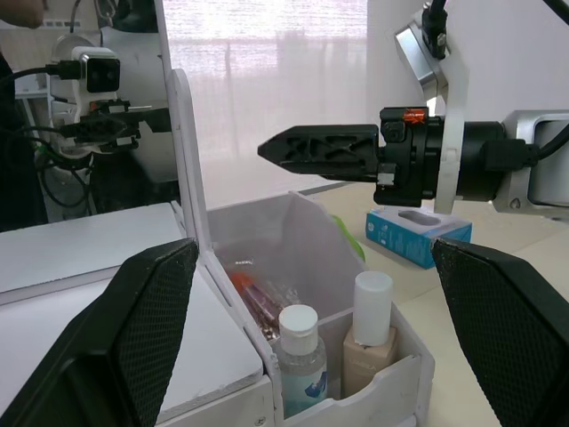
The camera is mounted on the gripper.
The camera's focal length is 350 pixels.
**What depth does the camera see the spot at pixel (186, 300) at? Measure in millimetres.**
90 mm

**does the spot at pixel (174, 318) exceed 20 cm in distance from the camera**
No

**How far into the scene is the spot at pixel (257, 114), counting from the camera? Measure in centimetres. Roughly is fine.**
76 cm

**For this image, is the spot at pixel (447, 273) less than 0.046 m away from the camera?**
No

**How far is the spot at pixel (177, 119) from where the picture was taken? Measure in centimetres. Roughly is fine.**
23 cm

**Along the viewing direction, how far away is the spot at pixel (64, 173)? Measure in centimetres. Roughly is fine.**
22 cm

